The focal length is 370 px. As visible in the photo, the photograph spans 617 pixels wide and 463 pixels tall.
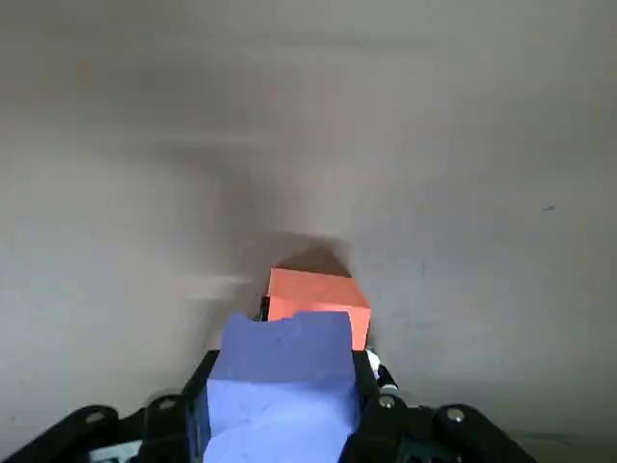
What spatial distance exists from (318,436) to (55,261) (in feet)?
0.798

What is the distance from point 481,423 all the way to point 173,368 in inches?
9.83

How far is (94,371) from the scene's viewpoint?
0.286 meters

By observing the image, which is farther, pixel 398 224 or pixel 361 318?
pixel 398 224

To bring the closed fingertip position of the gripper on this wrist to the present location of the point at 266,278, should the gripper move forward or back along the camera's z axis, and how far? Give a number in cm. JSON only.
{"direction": "forward", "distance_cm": 12.3}

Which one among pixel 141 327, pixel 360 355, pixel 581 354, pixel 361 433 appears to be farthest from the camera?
pixel 581 354

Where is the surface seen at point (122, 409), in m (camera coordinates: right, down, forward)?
(-0.148, 0.139, 0.293)

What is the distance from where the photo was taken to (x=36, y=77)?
0.245 m

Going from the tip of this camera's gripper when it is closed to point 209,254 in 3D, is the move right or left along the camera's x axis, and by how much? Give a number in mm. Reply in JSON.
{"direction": "left", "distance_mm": 65}

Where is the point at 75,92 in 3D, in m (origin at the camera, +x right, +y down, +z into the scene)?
(-0.157, -0.095, 0.248)

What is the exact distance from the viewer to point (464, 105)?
0.263m

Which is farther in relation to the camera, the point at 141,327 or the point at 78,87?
the point at 141,327

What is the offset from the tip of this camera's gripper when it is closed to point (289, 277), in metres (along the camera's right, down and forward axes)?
(-0.005, -0.024, 0.102)

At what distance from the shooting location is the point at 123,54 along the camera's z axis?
0.245m

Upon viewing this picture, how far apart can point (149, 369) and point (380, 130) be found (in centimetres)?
25.0

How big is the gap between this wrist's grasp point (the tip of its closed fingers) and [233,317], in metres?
0.030

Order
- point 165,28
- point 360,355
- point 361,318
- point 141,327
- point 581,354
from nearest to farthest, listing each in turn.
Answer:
point 360,355
point 361,318
point 165,28
point 141,327
point 581,354

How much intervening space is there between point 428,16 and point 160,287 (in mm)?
269

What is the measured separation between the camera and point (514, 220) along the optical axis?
0.281 metres

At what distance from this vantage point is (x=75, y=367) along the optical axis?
0.932ft

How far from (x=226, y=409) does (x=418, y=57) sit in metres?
0.246

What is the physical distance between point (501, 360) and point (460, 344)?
0.039m

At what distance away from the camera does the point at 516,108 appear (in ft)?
0.870

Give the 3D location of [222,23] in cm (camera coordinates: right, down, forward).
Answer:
(-5.8, -13.8, 24.5)

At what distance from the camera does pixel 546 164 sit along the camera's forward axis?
0.899 ft

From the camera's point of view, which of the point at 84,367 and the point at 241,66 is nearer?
the point at 241,66

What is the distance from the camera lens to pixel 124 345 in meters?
0.283
